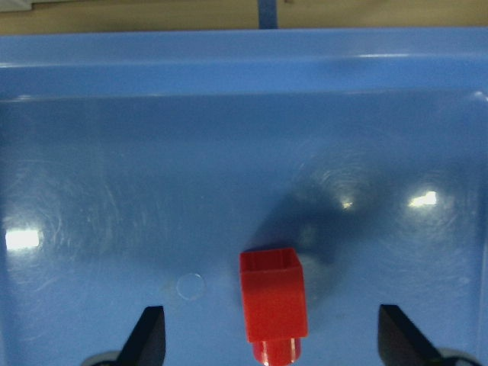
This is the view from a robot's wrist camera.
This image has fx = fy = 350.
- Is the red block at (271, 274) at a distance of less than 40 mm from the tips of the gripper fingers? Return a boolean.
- true
